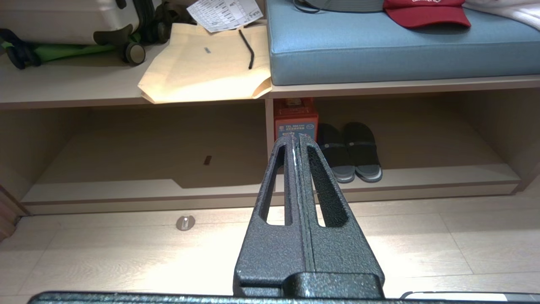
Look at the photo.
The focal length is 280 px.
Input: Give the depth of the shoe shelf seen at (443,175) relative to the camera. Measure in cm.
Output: 87.3
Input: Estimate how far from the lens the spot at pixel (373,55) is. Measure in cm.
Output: 59.5
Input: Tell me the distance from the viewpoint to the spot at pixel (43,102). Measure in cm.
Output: 62.2
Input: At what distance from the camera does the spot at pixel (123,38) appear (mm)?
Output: 677
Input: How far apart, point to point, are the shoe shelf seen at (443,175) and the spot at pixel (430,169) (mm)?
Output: 38
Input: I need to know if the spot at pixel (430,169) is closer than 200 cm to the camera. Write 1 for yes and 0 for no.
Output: 1
